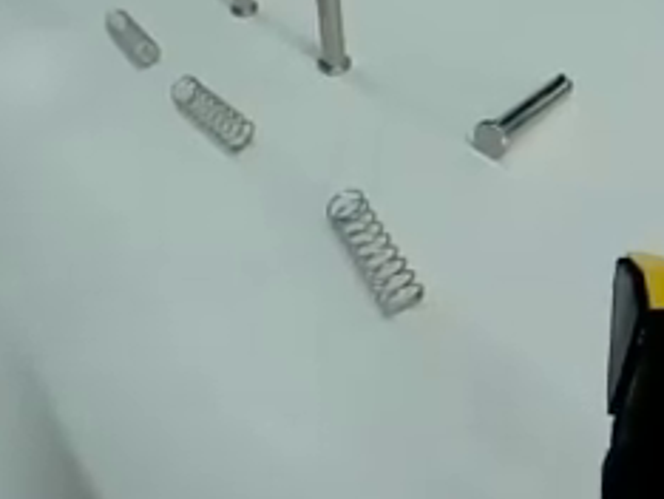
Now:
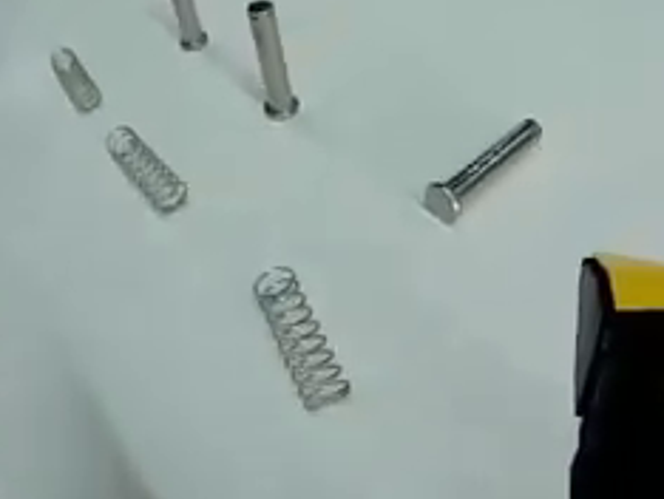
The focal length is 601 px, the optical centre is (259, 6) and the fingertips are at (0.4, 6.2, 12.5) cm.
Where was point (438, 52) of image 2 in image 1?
[474, 22]
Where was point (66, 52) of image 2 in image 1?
[121, 13]
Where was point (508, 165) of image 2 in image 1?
[545, 113]
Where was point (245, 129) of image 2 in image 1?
[302, 81]
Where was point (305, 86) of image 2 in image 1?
[353, 48]
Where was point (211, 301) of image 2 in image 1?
[280, 230]
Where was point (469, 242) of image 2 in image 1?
[515, 179]
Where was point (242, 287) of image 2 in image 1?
[314, 212]
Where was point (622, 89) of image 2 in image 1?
[639, 58]
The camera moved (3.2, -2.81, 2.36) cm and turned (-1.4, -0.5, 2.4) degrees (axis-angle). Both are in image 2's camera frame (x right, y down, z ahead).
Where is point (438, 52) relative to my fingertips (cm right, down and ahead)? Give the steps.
In image 1: (474, 22)
Lens distortion: small
Corrected for the turn = (474, 22) rotated by (1.4, 0.5, -2.4) degrees = (480, -2)
Parallax in y = -2 - 52 = -54 px
Pixels from centre = -2 - 6 = -8 px
Depth = (focal length * move down - pixels from centre * move ahead) / parallax = (601 * (-2.81) - (-8) * 2.36) / (-54) = (-1688.81 - (-18.88)) / (-54) = -1669.93 / (-54) = 30.9 cm
Right of the camera: about 9.5 cm
Down from the camera: about 2.5 cm
From the fingertips = (right, down, depth) - fingertips = (9.5, 2.5, 30.9) - (0.4, 6.2, 12.5) = (9.1, -3.7, 18.4) cm
Would the fingertips close on that exact spot? no
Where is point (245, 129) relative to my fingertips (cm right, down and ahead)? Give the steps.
In image 1: (302, 81)
Lens distortion: small
Corrected for the turn = (302, 81) rotated by (1.4, 0.5, -2.4) degrees = (310, 64)
Parallax in x = 310 - 245 = 65 px
Pixels from centre = 310 - 259 = 51 px
Depth = (focal length * move right - pixels from centre * move ahead) / parallax = (601 * 3.2 - 51 * 2.36) / 65 = (1923.2 - 120.36) / 65 = 1802.84 / 65 = 27.7 cm
Right of the camera = (x - centre x) * depth / focal length = (245 - 259) * 27.7 / 601 = -0.6 cm
Down from the camera = (y - centre y) * depth / focal length = (129 - 6) * 27.7 / 601 = 5.7 cm
From the fingertips = (right, down, depth) - fingertips = (-0.6, 5.7, 27.7) - (0.4, 6.2, 12.5) = (-1.0, -0.5, 15.2) cm
Would the fingertips close on that exact spot? no
